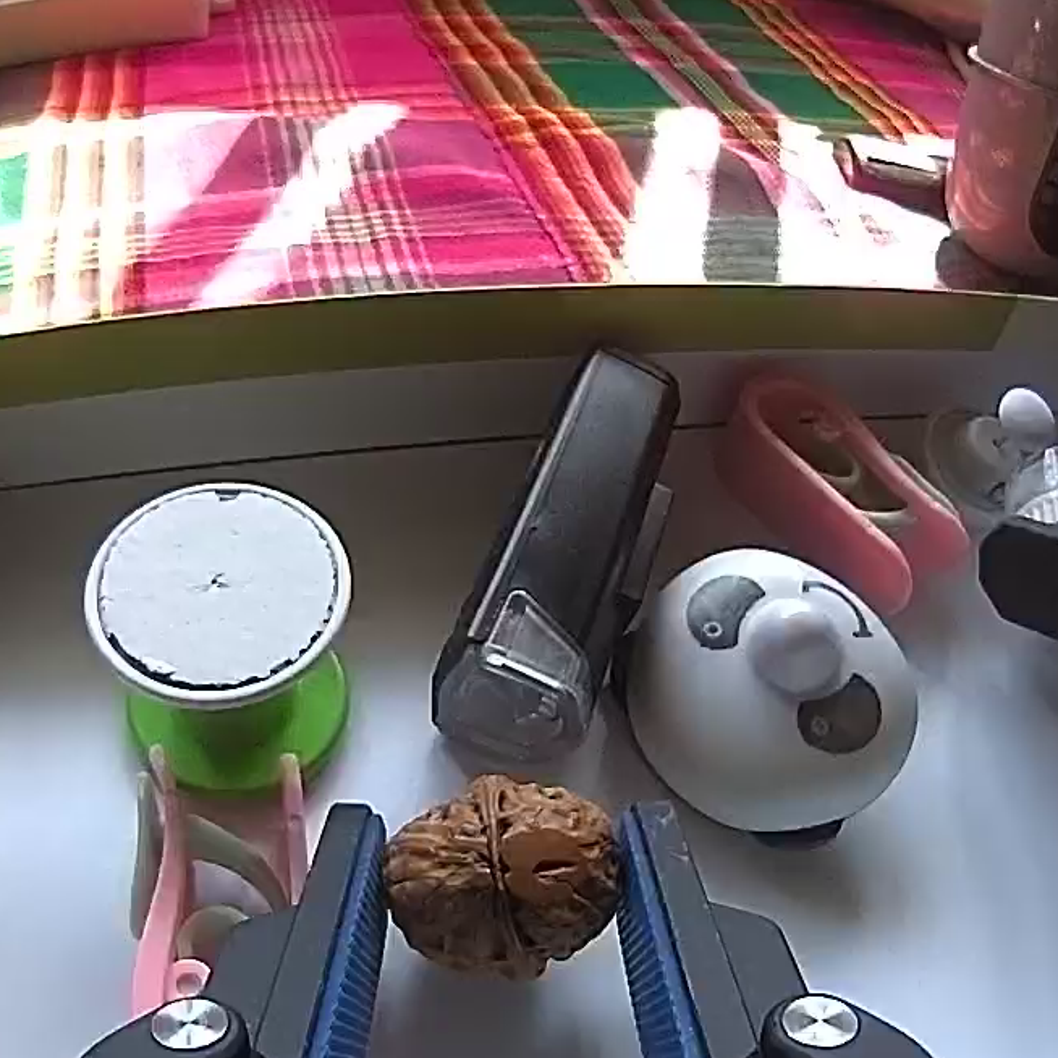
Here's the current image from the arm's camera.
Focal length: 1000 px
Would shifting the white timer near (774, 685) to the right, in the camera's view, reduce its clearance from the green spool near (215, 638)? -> no
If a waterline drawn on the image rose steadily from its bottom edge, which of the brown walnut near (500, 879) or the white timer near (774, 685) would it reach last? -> the white timer
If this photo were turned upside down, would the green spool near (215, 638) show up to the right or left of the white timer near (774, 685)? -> right
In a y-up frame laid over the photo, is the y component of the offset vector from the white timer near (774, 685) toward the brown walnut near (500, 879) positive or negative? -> negative
